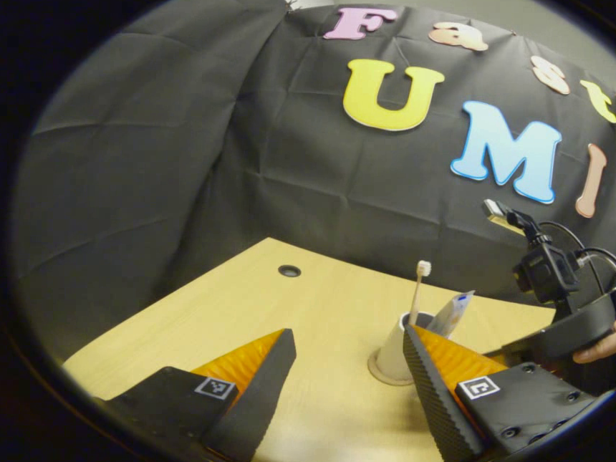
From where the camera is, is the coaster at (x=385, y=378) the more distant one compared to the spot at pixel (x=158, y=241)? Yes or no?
No.
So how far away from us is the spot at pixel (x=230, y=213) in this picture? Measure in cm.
96 centimeters.
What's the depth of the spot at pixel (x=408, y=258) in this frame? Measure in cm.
74 centimeters.
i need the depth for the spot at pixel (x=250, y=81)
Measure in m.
0.83 meters.
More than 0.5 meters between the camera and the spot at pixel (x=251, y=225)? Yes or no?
Yes.
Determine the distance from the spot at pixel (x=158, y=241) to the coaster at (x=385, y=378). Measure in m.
0.91 meters.
